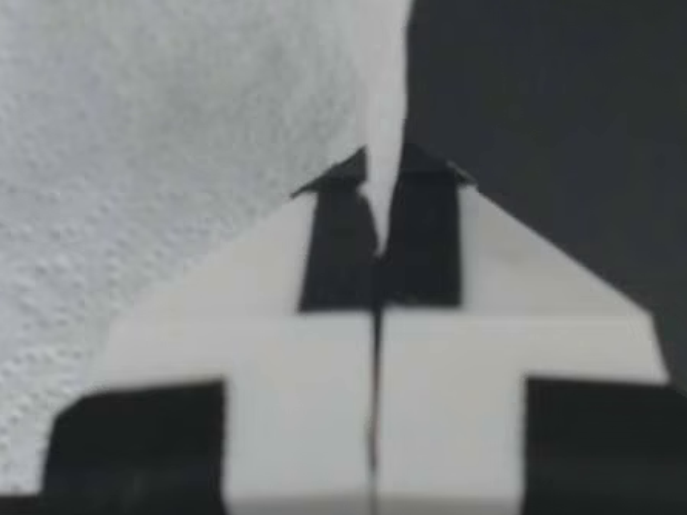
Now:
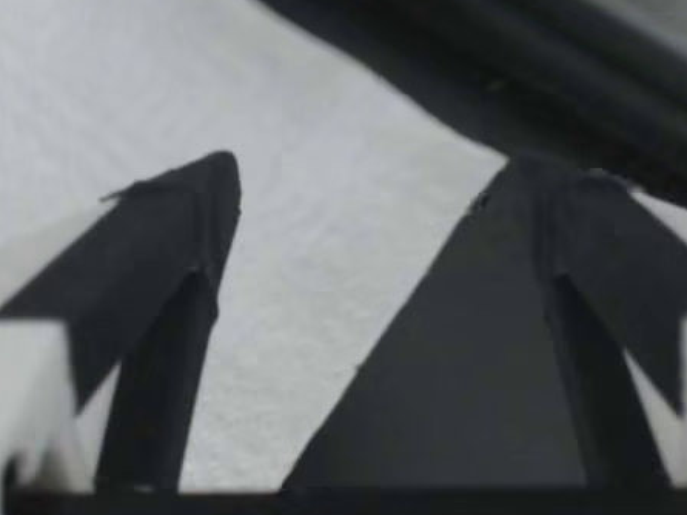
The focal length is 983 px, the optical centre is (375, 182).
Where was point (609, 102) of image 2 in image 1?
out of view
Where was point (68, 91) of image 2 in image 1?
out of view
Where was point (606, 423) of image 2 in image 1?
on the gripper
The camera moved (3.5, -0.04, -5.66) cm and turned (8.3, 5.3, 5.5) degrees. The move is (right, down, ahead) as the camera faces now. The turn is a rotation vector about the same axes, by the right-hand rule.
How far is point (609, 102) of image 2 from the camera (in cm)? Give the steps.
In image 1: out of view, so can't triangulate
Depth by eye ≈ 28.0 cm
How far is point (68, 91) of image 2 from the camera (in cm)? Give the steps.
In image 1: out of view, so can't triangulate
Depth by eye ≈ 24.6 cm
